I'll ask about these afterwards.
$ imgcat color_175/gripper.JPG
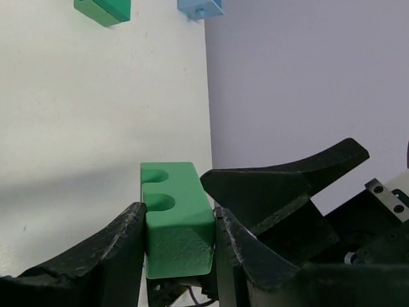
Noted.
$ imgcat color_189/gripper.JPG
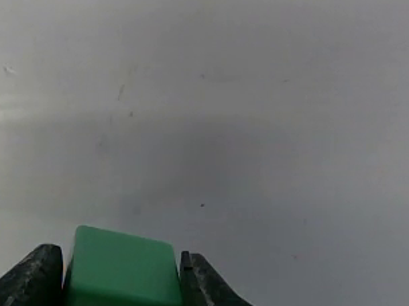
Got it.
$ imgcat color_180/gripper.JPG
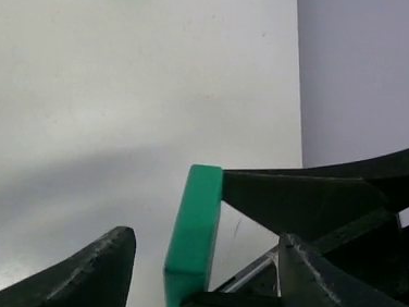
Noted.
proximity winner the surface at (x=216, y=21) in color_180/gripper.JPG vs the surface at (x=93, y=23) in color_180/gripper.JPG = the surface at (x=93, y=23) in color_180/gripper.JPG
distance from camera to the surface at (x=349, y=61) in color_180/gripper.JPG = 74 centimeters
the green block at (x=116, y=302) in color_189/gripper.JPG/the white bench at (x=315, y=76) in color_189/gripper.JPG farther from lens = the white bench
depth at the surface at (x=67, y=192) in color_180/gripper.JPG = 37 centimeters
